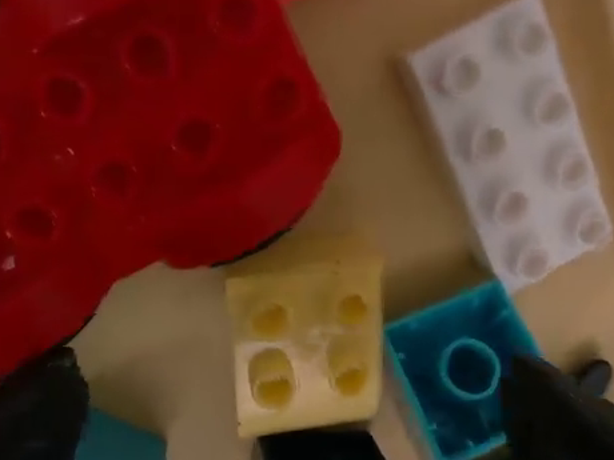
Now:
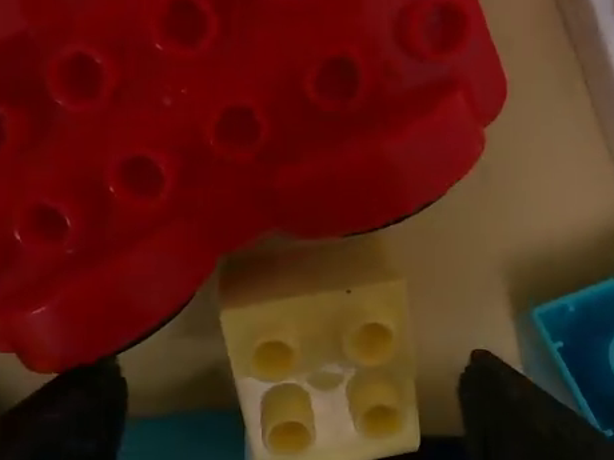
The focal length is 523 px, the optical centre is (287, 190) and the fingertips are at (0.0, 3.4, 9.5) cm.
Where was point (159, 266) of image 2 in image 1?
[53, 297]
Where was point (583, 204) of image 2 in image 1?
[426, 238]
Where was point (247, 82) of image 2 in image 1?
[121, 143]
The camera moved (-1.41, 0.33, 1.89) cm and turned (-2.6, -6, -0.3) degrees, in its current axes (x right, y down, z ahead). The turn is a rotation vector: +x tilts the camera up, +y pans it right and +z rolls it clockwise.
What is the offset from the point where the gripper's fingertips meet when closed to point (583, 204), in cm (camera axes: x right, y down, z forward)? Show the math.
Same point in image 1: (426, 238)
Lens distortion: small
With the camera's turn undone = (426, 238) rotated by (2.6, 6, 0.3) degrees = (486, 216)
Shift in x = 486 - 583 = -97 px
Pixels from centre = 486 - 287 = 199 px
Depth = (focal length × move right - pixels from centre × move ahead) / shift = (523 × (-1.41) - 199 × 1.89) / (-97) = (-737.43 - 376.11) / (-97) = -1113.54 / (-97) = 11.5 cm
Right of the camera = (x - centre x) × depth / focal length = (583 - 287) × 11.5 / 523 = 6.5 cm
Down from the camera = (y - centre y) × depth / focal length = (204 - 190) × 11.5 / 523 = 0.3 cm
From the fingertips = (right, down, depth) - fingertips = (6.5, 0.3, 11.5) - (0.0, 3.4, 9.5) = (6.5, -3.1, 2.0) cm
Would closing now pinch that exact spot? no
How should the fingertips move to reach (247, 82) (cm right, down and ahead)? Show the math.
Same point in image 1: (121, 143)
Lens distortion: small
With the camera's turn undone = (121, 143) rotated by (2.6, 6, 0.3) degrees = (179, 120)
Shift in x = 179 - 247 = -68 px
Pixels from centre = 179 - 287 = -108 px
Depth = (focal length × move right - pixels from centre × move ahead) / shift = (523 × (-1.41) - (-108) × 1.89) / (-68) = (-737.43 - (-204.12)) / (-68) = -533.31 / (-68) = 7.8 cm
Right of the camera = (x - centre x) × depth / focal length = (247 - 287) × 7.8 / 523 = -0.6 cm
Down from the camera = (y - centre y) × depth / focal length = (82 - 190) × 7.8 / 523 = -1.6 cm
From the fingertips = (right, down, depth) - fingertips = (-0.6, -1.6, 7.8) - (0.0, 3.4, 9.5) = (-0.6, -5.0, -1.7) cm
Would closing now pinch that exact spot? no
